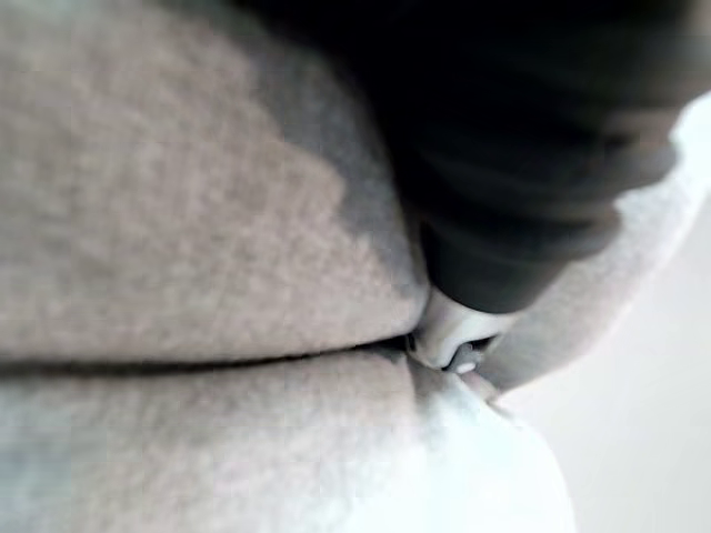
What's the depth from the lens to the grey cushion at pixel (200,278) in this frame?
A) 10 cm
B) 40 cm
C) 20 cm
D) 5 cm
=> D
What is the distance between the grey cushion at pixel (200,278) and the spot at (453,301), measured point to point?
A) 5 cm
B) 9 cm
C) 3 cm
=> A
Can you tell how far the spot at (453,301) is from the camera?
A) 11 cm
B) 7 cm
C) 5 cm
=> B
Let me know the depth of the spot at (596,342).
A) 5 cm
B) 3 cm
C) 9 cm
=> C
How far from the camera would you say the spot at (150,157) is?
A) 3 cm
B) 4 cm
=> B
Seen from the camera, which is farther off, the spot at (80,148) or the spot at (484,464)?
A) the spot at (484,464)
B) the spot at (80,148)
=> A
